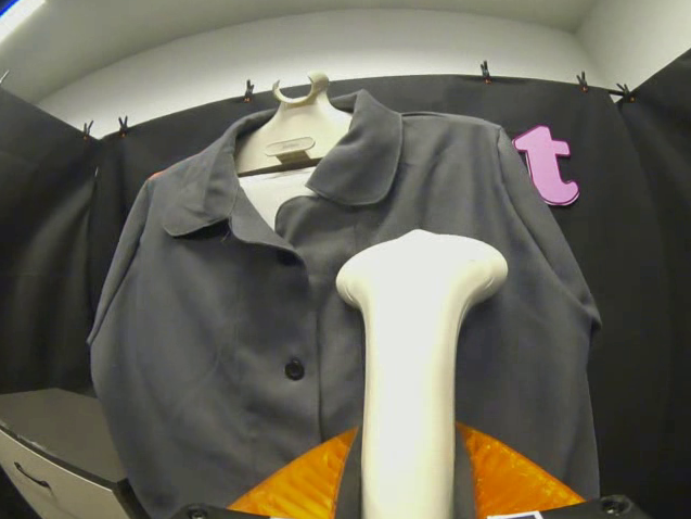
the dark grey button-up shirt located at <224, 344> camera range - 27.5 cm
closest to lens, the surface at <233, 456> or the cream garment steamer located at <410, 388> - the cream garment steamer located at <410, 388>
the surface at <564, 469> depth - 16.0 cm
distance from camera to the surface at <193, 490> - 23.8 cm
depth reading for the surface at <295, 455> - 23.3 cm
